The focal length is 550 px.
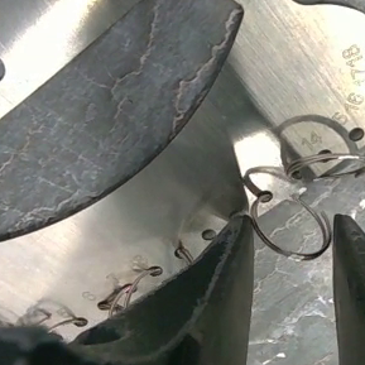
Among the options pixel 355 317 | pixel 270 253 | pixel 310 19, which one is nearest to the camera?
pixel 355 317

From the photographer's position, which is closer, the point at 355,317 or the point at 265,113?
the point at 355,317

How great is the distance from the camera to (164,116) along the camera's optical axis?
5.43 inches

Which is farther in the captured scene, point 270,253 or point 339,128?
point 270,253

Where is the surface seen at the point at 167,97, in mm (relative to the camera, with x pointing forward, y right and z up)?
(135, -3, 20)

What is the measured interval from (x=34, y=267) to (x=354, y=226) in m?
0.089

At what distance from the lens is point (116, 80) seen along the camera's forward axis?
0.132 m

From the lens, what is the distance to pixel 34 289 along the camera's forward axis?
16.9cm

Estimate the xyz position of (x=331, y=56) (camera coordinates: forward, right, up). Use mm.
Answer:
(127, 36, 31)

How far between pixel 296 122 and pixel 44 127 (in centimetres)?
6.1

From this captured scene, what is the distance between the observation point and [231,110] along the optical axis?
13.6 centimetres

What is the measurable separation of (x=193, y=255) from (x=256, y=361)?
60 mm

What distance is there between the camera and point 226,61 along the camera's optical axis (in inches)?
5.04

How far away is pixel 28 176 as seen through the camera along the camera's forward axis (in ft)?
0.483

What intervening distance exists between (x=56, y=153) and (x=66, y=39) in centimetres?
3.1

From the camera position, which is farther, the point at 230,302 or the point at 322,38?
the point at 322,38

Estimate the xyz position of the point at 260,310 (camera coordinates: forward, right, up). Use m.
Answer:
(0.182, 0.026, -0.042)

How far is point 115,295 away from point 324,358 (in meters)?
0.084

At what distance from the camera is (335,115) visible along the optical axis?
0.450 ft

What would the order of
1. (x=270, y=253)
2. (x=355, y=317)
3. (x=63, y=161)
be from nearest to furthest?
(x=355, y=317) < (x=63, y=161) < (x=270, y=253)

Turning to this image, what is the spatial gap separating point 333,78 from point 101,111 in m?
0.057

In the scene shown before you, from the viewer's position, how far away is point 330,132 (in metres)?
0.140

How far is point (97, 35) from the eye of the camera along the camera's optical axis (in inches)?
4.89
